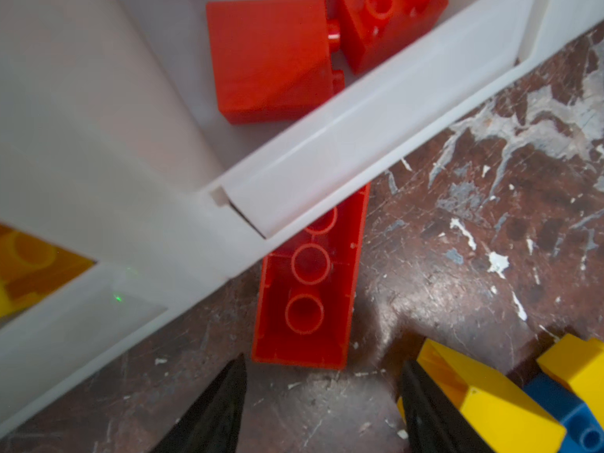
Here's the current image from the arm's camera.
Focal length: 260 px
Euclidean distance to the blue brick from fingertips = 4.2 inches
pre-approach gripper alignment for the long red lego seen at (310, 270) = left 0.2 inches, up 1.4 inches
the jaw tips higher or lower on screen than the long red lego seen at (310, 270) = lower
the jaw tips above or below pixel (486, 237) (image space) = below
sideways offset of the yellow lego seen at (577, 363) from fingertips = right 4.1 inches
